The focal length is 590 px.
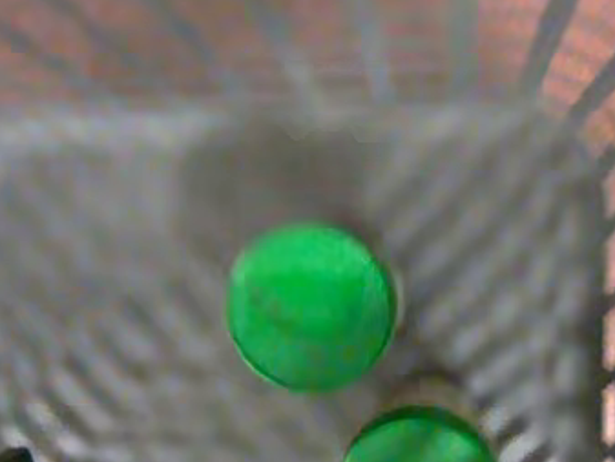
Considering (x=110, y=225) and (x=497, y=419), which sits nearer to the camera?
(x=497, y=419)

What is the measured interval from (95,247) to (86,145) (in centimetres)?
6.0

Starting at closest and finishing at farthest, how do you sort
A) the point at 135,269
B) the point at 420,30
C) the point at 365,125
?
the point at 420,30
the point at 365,125
the point at 135,269

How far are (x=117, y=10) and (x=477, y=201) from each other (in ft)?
0.609

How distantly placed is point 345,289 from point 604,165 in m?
0.136

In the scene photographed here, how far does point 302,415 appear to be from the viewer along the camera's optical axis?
318 millimetres

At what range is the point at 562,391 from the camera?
0.285 metres

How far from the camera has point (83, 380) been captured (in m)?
0.351

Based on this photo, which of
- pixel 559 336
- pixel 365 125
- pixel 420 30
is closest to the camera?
pixel 420 30

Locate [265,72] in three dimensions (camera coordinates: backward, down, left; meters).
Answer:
(-0.300, -0.078, 0.020)

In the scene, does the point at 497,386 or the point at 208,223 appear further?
the point at 208,223

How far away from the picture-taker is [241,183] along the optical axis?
33.3 centimetres

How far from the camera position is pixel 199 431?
0.332m

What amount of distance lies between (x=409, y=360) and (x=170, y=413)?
0.139m

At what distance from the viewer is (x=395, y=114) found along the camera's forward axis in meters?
0.313

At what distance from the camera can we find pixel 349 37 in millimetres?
252

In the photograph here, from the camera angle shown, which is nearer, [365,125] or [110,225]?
[365,125]

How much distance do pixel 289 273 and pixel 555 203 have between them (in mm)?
149

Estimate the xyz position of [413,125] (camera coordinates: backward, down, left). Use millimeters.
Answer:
(-311, -55, -56)

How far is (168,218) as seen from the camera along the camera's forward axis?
1.122 feet

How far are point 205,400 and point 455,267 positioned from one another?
0.157 meters

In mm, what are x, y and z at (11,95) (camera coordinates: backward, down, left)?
(-349, -75, 164)

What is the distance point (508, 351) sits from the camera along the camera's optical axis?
293 mm
